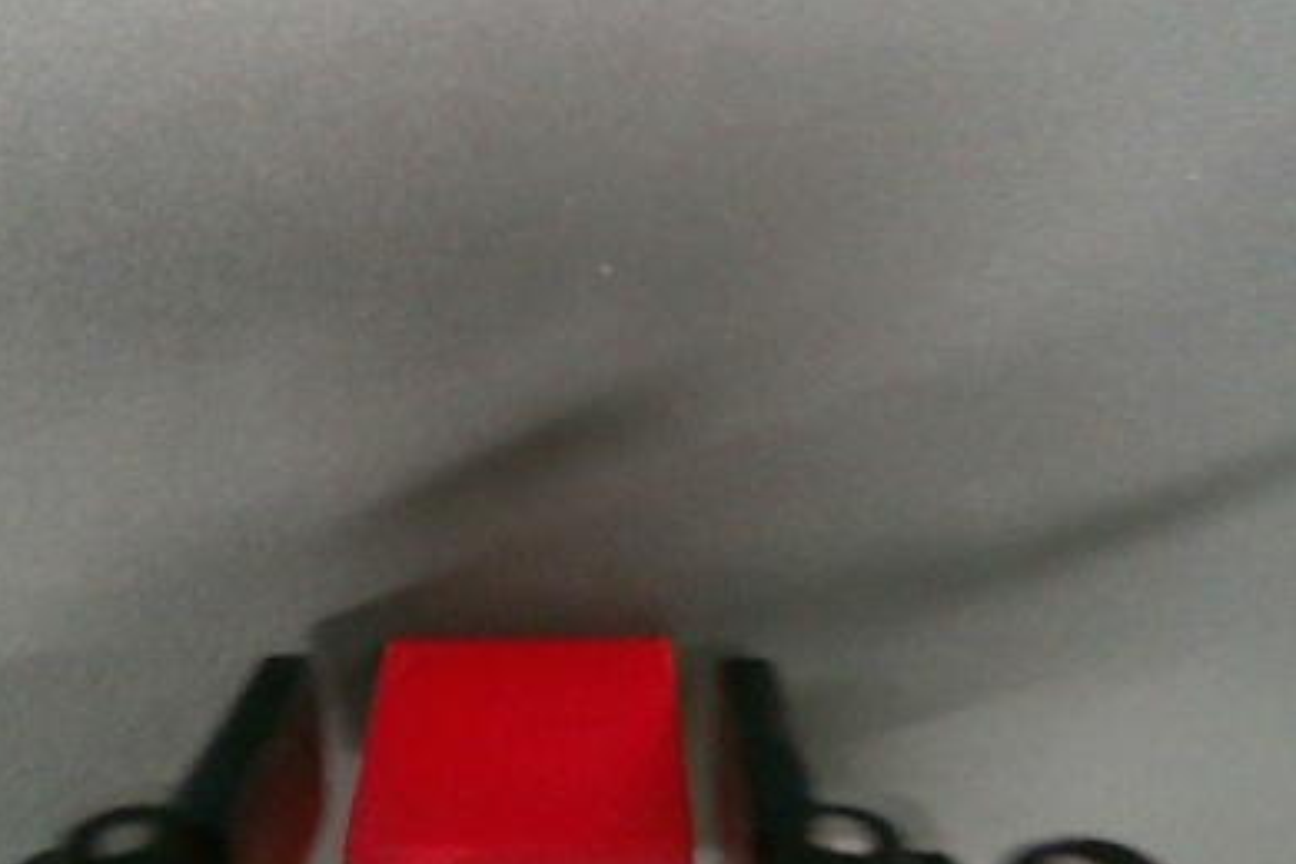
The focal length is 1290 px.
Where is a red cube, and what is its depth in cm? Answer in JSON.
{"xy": [523, 839], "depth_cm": 12.3}
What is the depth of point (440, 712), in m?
0.14
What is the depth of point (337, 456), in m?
0.15
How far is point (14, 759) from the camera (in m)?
0.16
